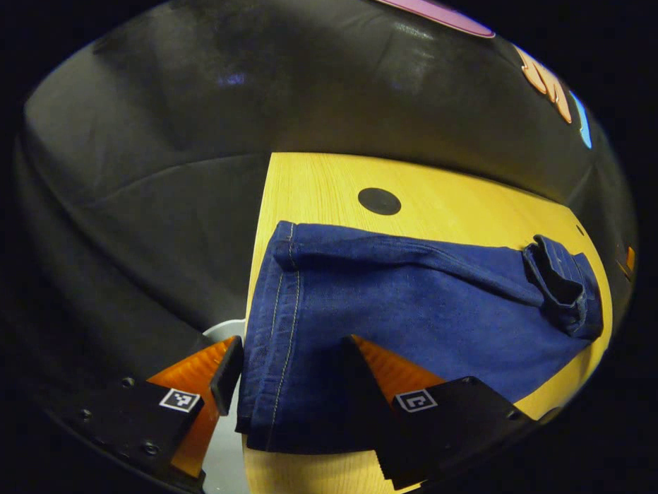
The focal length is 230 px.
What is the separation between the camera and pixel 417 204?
28.0cm

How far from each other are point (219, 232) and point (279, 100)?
291 mm

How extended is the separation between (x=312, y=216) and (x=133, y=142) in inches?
11.70

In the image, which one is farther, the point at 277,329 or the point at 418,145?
the point at 418,145

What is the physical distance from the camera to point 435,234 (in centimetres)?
24.5

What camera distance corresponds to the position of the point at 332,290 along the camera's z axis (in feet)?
0.535

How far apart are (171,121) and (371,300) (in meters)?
0.347

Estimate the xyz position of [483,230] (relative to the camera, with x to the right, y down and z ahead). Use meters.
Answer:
(0.226, -0.029, 0.271)

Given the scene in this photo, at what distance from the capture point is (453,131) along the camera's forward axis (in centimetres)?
28.5

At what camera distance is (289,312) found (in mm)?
146

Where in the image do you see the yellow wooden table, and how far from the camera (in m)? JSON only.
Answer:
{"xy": [327, 184], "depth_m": 0.278}

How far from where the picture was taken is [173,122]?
21.1cm

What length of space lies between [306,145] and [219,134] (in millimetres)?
130

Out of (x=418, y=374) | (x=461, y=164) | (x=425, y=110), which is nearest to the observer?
(x=418, y=374)

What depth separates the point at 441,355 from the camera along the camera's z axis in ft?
0.432

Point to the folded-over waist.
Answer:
(563, 283)

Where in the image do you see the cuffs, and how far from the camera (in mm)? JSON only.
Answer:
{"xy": [274, 326], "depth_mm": 137}

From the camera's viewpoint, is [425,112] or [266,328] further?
[425,112]

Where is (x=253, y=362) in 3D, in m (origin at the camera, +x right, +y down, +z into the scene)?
(-0.044, 0.080, 0.116)

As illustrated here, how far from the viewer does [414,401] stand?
0.209 ft
